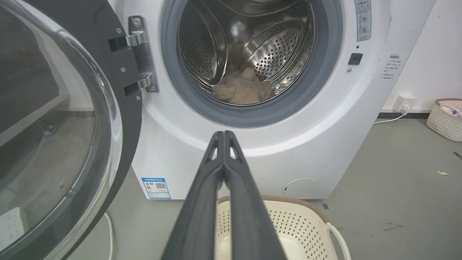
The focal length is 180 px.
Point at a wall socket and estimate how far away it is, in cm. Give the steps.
Position in the image: (405, 99)
Endpoints: (399, 111), (409, 94)
Apparent span = sqrt((409 - 399)^2 + (111 - 94)^2) = 20 px
Real span: about 11.1 cm
Distance = focal length * real span / apparent span = 180 * 11.1 / 20 = 99.9 cm
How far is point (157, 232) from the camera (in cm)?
52.8
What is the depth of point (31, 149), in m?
0.219
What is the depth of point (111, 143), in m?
0.220
